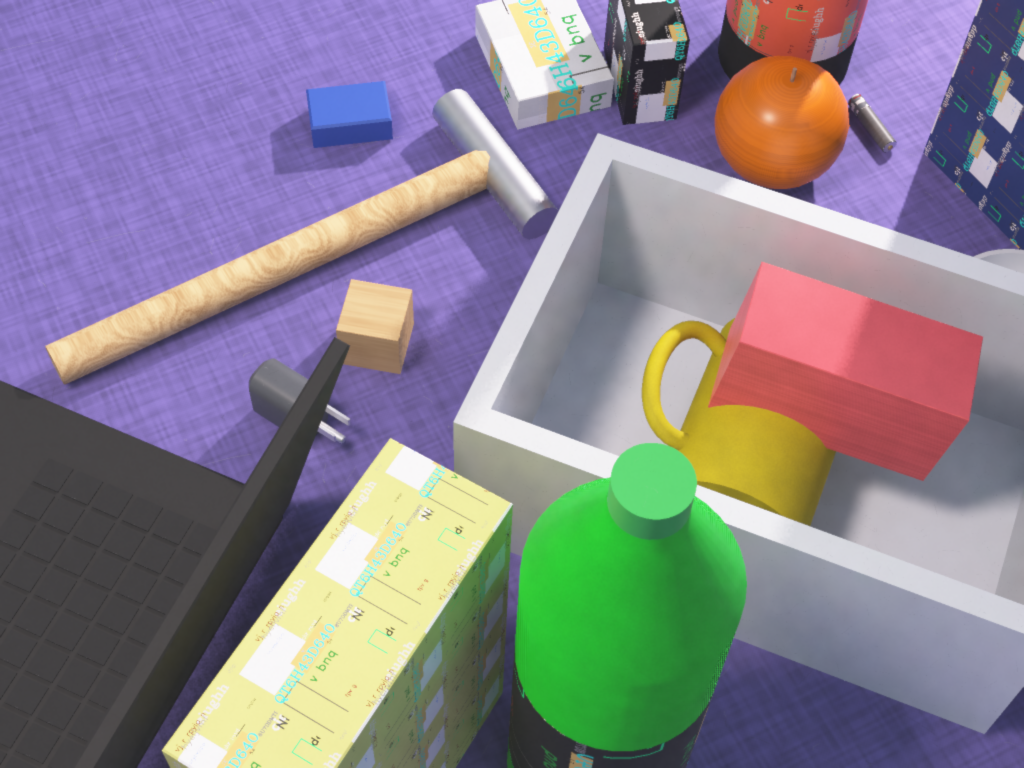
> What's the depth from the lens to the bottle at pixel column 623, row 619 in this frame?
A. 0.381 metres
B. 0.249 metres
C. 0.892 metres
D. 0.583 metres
D
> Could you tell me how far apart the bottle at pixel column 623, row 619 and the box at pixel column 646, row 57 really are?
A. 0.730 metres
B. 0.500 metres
B
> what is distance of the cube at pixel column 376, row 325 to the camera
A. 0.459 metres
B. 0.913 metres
B
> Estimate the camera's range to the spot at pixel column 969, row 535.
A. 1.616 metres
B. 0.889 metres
B
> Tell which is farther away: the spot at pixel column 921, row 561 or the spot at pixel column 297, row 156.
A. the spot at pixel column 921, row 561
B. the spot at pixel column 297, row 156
B
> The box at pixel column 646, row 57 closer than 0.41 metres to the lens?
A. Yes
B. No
B
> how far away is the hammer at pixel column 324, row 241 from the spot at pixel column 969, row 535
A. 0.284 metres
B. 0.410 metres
B
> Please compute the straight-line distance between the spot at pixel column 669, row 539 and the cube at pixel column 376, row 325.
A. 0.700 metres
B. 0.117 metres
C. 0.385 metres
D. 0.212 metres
C
